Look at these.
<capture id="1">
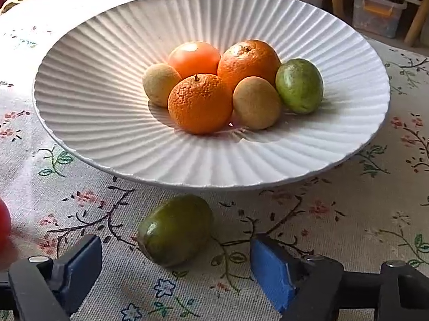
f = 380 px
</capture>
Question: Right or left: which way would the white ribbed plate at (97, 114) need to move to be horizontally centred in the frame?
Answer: Right.

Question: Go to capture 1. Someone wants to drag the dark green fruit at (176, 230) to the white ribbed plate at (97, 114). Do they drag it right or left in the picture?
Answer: Left.

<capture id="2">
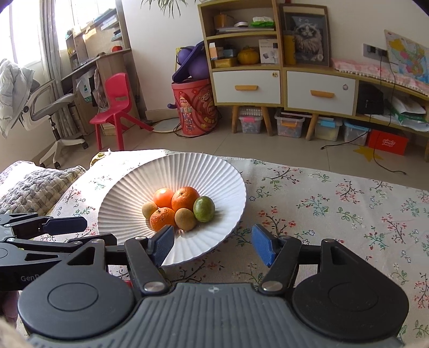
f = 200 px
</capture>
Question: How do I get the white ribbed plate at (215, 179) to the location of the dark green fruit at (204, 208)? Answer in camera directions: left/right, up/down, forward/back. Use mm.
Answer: 13 mm left, then 35 mm down, then 62 mm back.

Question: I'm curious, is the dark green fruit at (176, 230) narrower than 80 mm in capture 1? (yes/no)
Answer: Yes.

